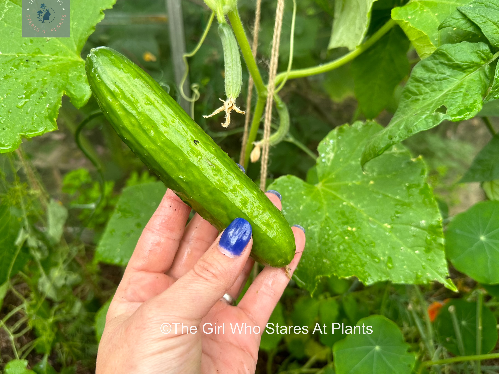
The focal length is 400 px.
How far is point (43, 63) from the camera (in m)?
0.255
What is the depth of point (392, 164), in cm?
28.1
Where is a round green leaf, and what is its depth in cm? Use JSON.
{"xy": [466, 328], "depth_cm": 34.4}
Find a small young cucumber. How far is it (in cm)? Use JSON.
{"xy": [185, 155], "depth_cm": 22.0}
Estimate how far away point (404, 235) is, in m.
0.256
